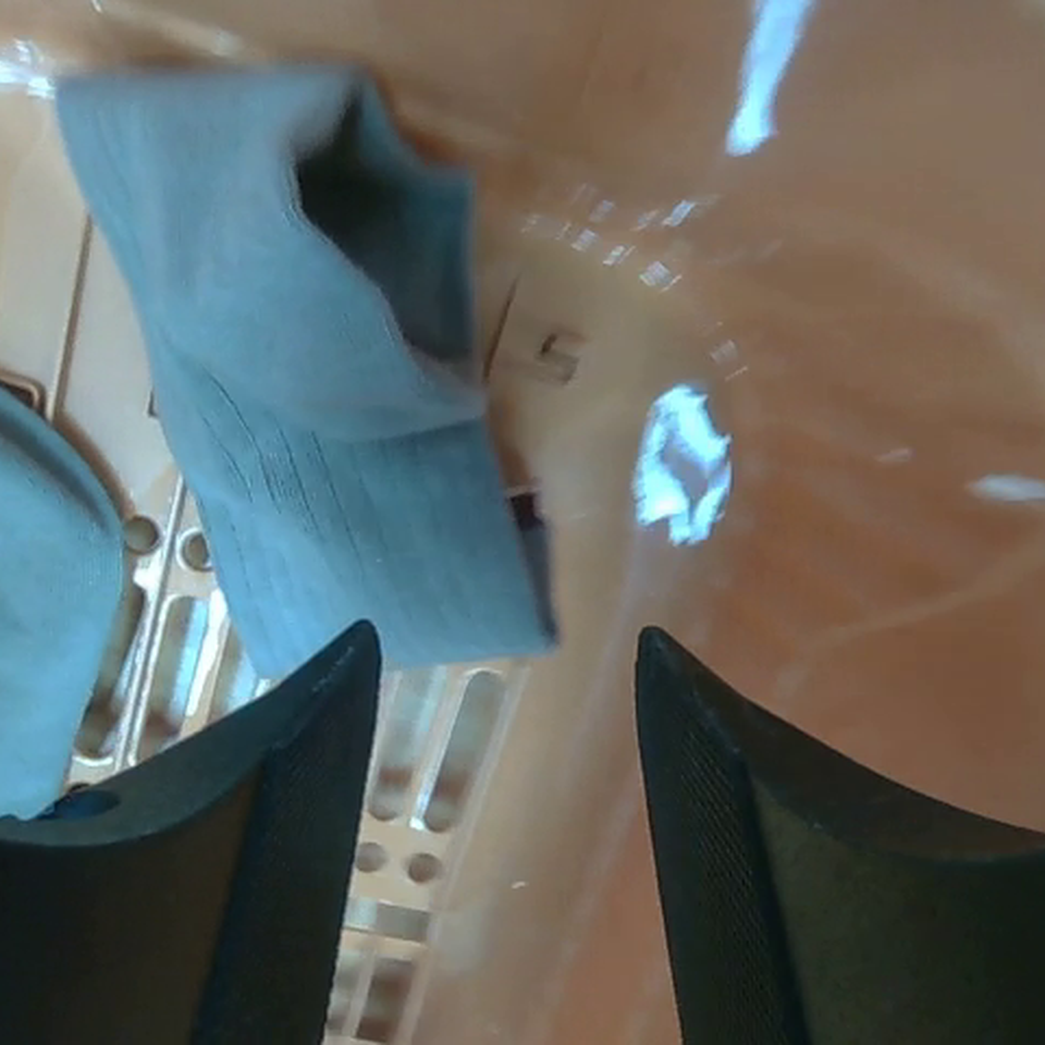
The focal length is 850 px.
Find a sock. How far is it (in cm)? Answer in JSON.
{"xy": [292, 251], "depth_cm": 12.3}
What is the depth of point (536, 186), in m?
0.18
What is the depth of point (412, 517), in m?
0.17
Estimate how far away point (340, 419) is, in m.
0.15
